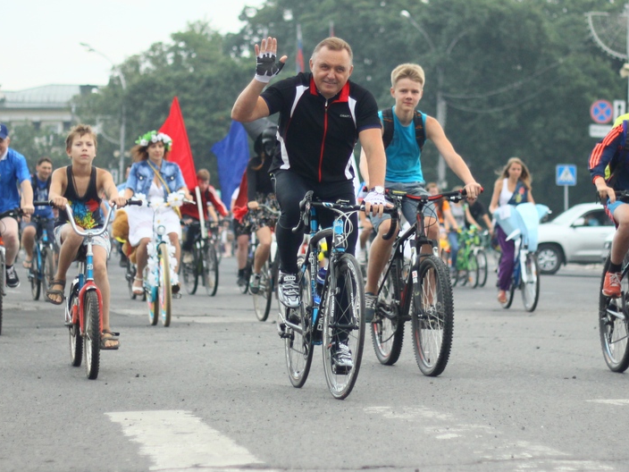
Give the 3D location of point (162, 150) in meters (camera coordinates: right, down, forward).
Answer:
(-1.56, -0.87, 13.88)

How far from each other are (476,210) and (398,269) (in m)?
8.04

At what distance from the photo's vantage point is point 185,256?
1929 centimetres

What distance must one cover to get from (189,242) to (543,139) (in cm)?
3310

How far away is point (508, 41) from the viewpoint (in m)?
51.4

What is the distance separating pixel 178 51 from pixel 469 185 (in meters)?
72.5

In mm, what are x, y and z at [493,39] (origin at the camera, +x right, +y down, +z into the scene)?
(6927, -7585, 51879)

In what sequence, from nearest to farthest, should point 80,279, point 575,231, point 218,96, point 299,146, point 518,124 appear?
point 299,146, point 80,279, point 575,231, point 518,124, point 218,96

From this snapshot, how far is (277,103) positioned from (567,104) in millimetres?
44232

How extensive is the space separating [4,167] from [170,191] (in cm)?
212

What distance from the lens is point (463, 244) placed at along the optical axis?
22817mm

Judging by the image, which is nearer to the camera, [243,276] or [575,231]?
[243,276]

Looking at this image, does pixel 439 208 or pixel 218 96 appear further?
pixel 218 96

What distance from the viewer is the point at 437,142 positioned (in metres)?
9.13

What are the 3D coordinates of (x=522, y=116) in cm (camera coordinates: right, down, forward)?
(795, -456, 5140)

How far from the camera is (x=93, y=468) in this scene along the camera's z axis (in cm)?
532

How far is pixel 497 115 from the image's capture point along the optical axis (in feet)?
168

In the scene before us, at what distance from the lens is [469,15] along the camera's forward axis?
166 feet

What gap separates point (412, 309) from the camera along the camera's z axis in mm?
8337

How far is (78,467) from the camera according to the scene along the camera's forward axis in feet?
17.5

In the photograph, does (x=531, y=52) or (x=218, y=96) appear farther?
(x=218, y=96)

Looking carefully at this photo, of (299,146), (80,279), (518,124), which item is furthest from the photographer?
(518,124)

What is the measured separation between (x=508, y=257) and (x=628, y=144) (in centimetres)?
772
